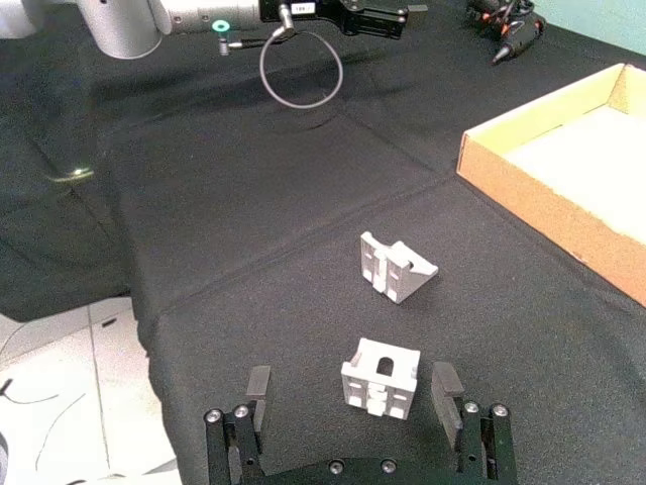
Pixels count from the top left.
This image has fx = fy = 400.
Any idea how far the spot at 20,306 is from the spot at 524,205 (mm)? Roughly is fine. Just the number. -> 1317
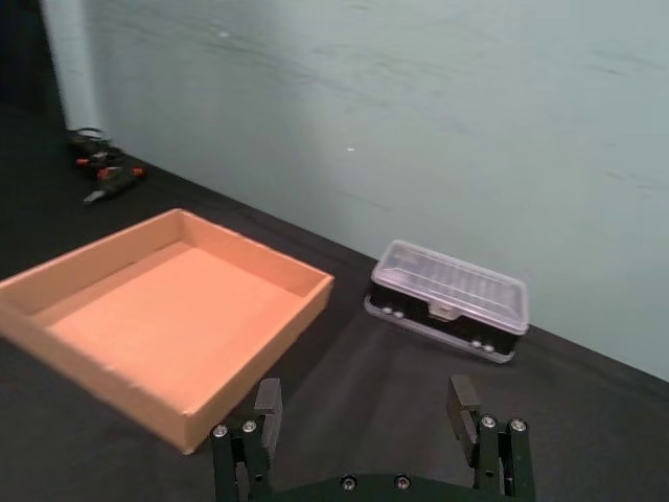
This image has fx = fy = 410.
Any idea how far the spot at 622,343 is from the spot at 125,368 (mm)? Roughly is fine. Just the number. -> 753
